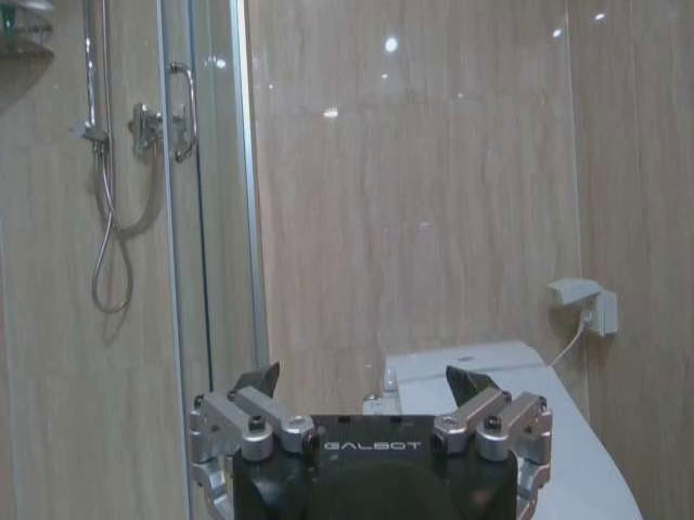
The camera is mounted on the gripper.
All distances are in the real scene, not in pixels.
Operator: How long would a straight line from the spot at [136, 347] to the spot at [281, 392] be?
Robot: Approx. 42.5 centimeters
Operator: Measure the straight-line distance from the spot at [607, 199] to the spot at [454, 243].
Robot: Approx. 44.1 centimeters
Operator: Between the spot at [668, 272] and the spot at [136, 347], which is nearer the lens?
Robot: The spot at [668, 272]
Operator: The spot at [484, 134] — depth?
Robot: Approx. 97.6 centimeters
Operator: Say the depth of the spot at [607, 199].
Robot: Approx. 96.3 centimeters
